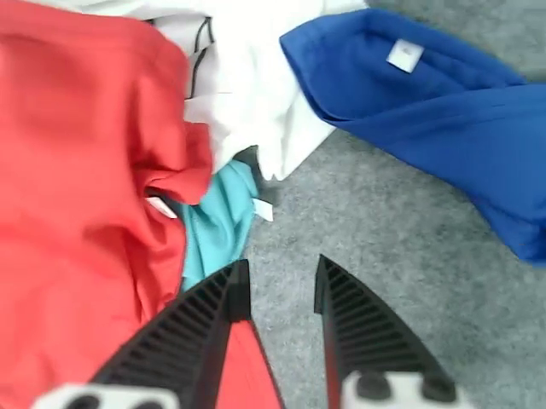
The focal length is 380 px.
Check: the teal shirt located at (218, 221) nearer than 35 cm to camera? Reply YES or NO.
YES.
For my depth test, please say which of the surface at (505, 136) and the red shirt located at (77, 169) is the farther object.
The surface at (505, 136) is further away.
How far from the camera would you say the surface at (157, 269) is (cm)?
Roughly 22.3 cm from the viewpoint.
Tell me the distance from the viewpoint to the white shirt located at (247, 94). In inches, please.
It's roughly 8.5 in from the lens.
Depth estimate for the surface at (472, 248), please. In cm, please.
Approximately 24.0 cm.
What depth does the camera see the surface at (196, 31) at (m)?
0.209 m.
